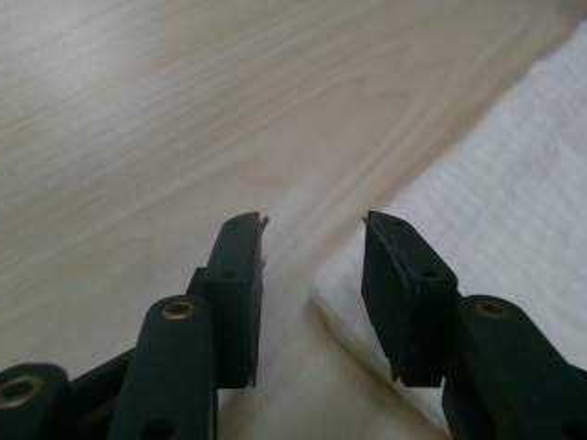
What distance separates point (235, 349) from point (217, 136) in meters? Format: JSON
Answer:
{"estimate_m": 0.104}
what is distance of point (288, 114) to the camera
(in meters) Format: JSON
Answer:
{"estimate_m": 0.171}
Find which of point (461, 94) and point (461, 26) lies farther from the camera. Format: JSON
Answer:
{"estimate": "point (461, 26)"}
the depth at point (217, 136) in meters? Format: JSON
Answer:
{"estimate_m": 0.159}
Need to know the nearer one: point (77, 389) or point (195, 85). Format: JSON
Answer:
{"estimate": "point (77, 389)"}
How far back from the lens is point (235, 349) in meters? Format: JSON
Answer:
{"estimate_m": 0.075}
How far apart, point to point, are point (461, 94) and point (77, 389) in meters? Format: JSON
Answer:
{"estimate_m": 0.199}
